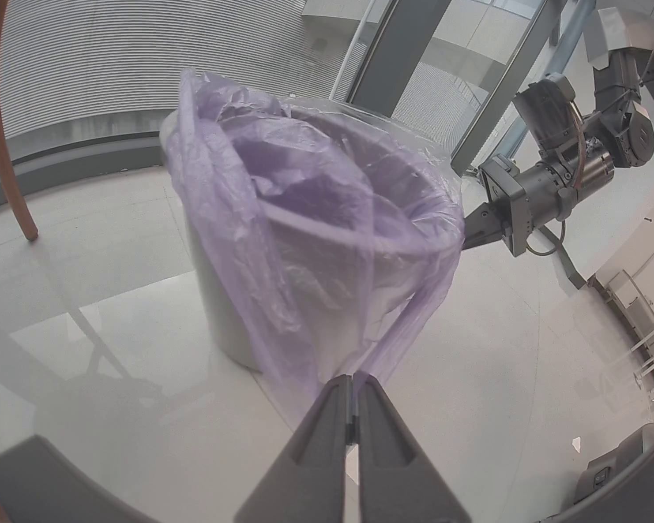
**Report the depth value at the point at 437,353. I need it in cm.**
35.7 cm

**What depth does the camera see the point at 208,452 at? I need it in cm.**
17.4 cm

**Please verify whether the lens is less than 20 cm from the point at 455,350. Answer yes or no.**
no

**distance from camera to the point at 479,283? I need it in cm.**
59.0 cm

**which is nearer, the point at 434,319 or the point at 208,342**
the point at 208,342

**Camera distance of the point at 271,413? I need it in cm.**
22.4 cm

**Compute the norm of the vector from the point at 437,353 to the point at 271,413. I need it in cm.**
29.0 cm

